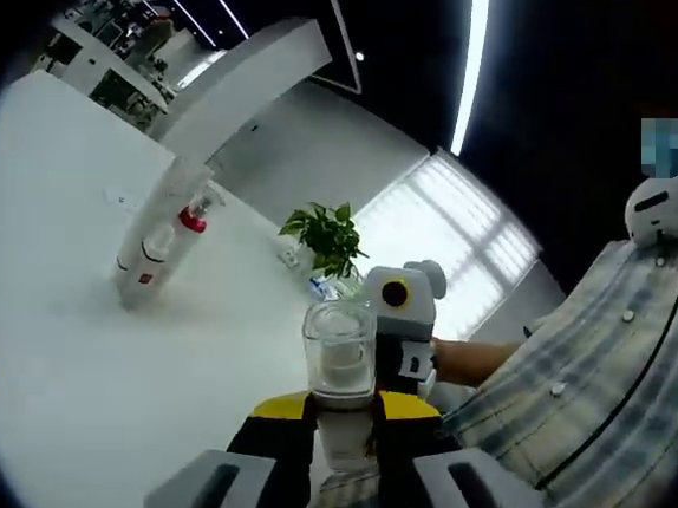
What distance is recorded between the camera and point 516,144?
185.5cm

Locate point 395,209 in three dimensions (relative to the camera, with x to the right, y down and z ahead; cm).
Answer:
(59.8, -48.1, 261.1)

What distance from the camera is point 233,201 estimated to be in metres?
1.146

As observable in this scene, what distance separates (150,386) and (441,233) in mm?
2628

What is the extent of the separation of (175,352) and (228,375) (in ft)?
0.279

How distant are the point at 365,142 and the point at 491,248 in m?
1.895

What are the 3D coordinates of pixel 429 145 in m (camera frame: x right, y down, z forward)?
(1.072, -1.323, 2.673)

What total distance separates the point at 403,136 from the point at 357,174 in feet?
2.578

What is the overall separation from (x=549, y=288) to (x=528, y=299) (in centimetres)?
36.0

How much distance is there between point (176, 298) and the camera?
31.5cm

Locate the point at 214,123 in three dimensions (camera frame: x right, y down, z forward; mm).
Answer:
(-1322, -1436, 2177)

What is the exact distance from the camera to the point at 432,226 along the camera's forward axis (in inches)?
97.90

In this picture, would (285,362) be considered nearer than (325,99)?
Yes

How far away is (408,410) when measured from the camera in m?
0.078

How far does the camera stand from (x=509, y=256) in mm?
2252

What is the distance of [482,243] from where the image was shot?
234.1 cm

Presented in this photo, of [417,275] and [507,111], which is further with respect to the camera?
[507,111]

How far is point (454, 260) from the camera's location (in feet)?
7.758

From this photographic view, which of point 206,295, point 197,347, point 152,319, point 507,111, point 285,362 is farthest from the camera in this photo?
point 507,111

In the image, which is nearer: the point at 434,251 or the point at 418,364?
the point at 418,364

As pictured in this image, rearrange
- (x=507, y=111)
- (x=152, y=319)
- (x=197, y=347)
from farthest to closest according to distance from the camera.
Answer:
(x=507, y=111), (x=197, y=347), (x=152, y=319)

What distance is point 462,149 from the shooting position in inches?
85.70

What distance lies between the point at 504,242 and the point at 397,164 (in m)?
1.488
